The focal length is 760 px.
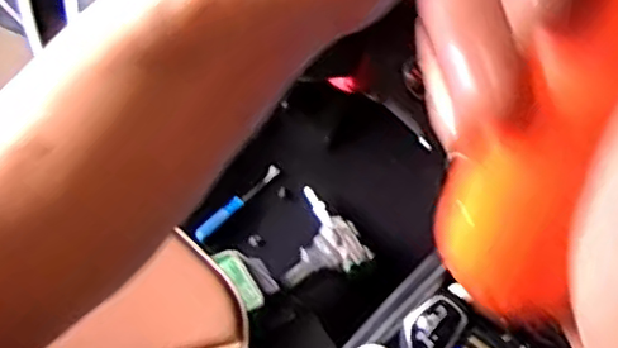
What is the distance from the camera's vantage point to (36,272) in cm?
28.1

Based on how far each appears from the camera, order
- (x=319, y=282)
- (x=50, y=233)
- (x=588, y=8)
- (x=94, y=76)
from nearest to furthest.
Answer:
1. (x=588, y=8)
2. (x=94, y=76)
3. (x=50, y=233)
4. (x=319, y=282)

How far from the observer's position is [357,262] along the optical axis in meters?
1.148

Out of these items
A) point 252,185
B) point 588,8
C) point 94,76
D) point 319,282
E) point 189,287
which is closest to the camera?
point 588,8

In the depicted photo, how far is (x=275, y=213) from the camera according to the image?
126.8 cm

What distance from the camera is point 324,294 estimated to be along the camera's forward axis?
1173mm

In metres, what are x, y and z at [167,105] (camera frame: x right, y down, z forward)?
(-0.041, -0.020, 0.221)

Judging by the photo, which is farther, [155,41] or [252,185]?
[252,185]

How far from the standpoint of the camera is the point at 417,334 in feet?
2.038

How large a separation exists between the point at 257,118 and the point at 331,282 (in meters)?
0.946

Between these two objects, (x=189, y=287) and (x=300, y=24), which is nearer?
(x=300, y=24)

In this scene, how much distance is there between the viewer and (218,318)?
72.5 centimetres

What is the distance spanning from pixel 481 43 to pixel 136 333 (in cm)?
66.5

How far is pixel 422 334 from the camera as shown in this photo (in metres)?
0.620

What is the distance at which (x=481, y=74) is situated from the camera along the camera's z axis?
0.126 metres

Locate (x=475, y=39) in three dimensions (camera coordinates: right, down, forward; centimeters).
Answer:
(2.7, -2.1, 12.3)

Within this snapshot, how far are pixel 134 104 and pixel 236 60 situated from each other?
0.036m

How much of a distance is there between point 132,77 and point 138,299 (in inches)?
21.76

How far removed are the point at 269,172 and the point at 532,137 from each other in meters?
1.178

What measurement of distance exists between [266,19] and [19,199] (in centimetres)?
11.5

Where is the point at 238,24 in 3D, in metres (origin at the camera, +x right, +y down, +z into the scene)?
(-0.018, -0.038, 0.196)

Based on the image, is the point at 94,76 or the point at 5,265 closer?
the point at 94,76

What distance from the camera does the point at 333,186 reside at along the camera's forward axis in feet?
4.515
